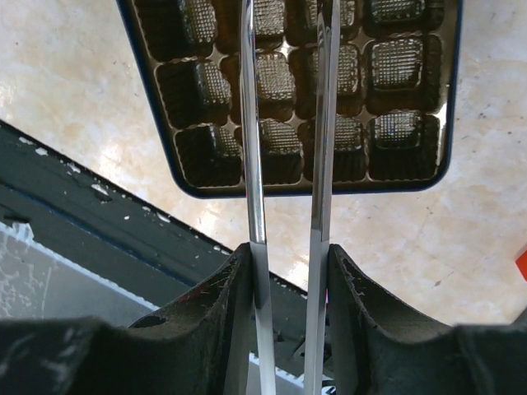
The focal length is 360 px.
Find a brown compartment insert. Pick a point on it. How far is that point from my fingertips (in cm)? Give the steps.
Where the fingertips would meet: at (293, 249), depth ≈ 14.9 cm
Brown compartment insert: at (208, 150), depth ≈ 26.5 cm
Ahead = object depth - fingertip depth = 26.5 - 14.9 = 11.6 cm
Right of the fingertips ≈ -6.6 cm
Down from the fingertips ≈ -5.8 cm
Total distance = sqrt(ahead^2 + right^2 + down^2) = sqrt(11.6^2 + (-6.6)^2 + (-5.8)^2) = 14.6 cm
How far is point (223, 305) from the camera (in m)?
0.084
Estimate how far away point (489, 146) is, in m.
0.259
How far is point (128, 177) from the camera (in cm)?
32.7
